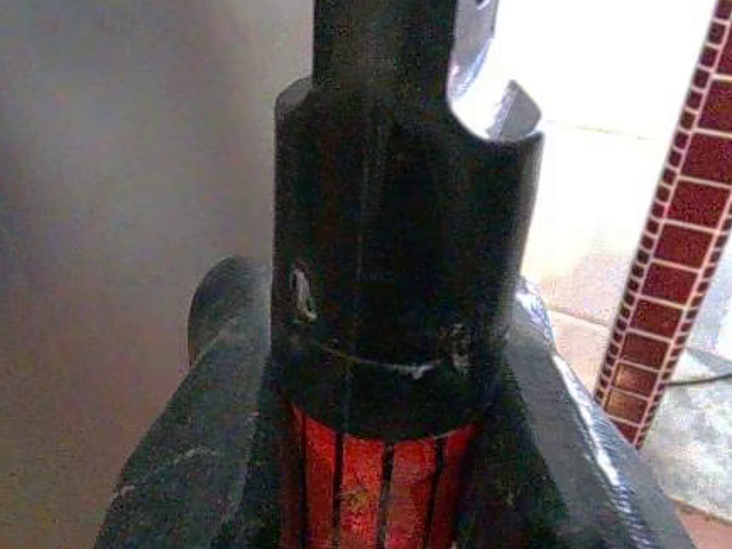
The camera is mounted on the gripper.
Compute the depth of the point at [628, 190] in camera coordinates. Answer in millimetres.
685 mm, roughly.
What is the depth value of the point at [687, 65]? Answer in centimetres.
It's 59.6 cm away.
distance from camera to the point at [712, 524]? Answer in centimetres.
That's 87.6 cm.
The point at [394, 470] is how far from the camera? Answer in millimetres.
Somewhere near 70 mm.
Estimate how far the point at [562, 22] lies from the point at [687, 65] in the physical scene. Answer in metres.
They're about 0.110 m apart.
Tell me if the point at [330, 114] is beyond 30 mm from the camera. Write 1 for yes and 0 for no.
1
